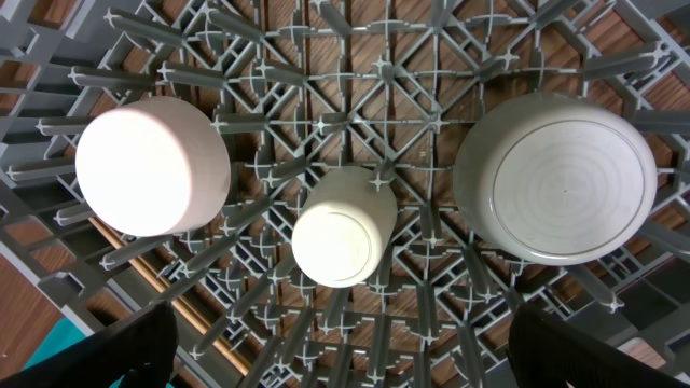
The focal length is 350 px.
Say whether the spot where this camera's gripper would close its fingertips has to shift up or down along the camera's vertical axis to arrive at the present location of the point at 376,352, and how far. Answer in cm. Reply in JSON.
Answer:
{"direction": "down", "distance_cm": 10.2}

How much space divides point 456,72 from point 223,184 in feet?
0.683

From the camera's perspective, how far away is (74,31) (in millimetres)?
279

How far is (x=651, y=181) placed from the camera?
0.639 feet

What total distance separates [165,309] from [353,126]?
0.777 ft

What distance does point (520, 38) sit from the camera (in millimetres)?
261

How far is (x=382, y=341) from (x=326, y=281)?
123 mm

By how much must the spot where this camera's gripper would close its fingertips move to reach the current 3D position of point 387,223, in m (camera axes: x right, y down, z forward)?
(0.031, -0.014, 0.142)

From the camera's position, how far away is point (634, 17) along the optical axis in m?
0.249

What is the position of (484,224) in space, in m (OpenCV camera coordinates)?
(0.092, 0.021, 0.225)

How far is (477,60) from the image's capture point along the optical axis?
274mm

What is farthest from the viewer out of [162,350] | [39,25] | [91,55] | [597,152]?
[91,55]

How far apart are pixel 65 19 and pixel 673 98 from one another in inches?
18.65

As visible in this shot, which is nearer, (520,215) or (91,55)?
(520,215)

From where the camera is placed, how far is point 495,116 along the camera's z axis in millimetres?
229

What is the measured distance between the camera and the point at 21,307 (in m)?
0.441

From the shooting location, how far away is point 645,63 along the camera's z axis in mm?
213

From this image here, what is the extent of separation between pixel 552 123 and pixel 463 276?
0.162 metres

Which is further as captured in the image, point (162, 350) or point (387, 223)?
point (387, 223)

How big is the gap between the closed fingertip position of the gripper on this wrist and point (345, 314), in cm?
26.0

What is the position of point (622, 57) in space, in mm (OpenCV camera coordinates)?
(182, -88, 225)

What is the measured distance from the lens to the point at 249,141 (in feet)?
1.072

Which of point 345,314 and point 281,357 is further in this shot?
point 345,314

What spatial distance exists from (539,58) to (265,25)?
0.223m

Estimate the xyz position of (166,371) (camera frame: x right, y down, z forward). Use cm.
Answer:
(-4.6, 4.7, 9.0)

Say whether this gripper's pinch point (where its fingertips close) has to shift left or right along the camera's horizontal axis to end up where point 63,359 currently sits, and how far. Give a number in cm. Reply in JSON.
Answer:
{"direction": "left", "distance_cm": 5.0}

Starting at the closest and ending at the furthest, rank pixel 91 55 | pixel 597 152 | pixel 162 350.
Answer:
pixel 162 350 < pixel 597 152 < pixel 91 55
